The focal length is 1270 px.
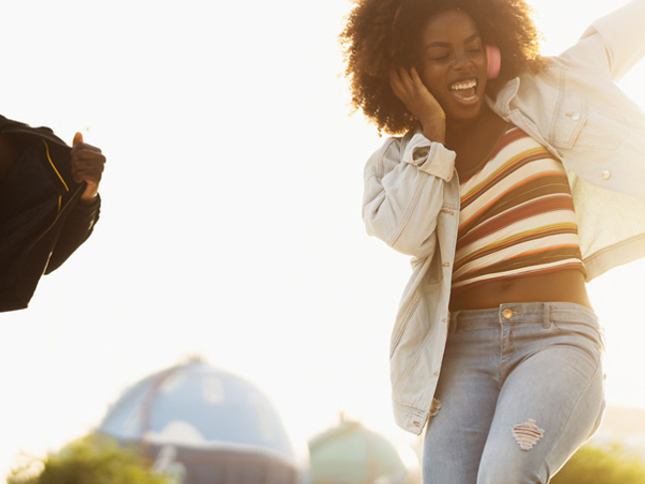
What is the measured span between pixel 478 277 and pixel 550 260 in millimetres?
214

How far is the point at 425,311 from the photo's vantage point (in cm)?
384

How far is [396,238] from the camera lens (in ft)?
12.0

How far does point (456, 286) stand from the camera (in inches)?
149

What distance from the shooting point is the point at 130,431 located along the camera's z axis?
5257cm

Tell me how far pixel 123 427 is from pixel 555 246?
50512mm

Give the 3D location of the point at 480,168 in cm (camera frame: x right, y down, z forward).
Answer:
(47, -22, 378)

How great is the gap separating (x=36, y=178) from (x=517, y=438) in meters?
1.60

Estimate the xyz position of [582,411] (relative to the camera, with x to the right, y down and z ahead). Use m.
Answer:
(0.71, 0.46, 3.50)

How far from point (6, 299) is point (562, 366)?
1.61 metres

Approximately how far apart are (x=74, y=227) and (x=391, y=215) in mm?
947

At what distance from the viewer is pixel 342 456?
58.8 metres

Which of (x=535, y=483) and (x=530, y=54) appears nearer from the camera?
(x=535, y=483)

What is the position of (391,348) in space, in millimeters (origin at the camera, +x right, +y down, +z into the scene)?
(210, 322, 3874)

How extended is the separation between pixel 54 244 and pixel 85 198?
17cm

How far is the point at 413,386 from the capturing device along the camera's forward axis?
12.4 ft

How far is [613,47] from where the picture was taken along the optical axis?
159 inches

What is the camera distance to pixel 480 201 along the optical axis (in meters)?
3.74

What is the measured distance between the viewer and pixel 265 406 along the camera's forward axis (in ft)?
179
